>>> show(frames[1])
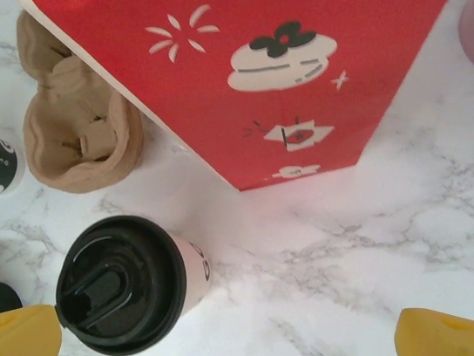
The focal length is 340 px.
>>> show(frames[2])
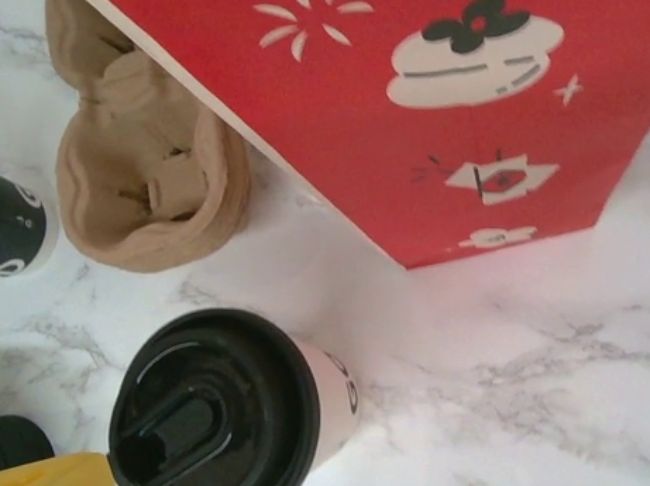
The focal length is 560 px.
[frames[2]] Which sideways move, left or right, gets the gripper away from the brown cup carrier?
right
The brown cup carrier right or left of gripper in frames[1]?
left
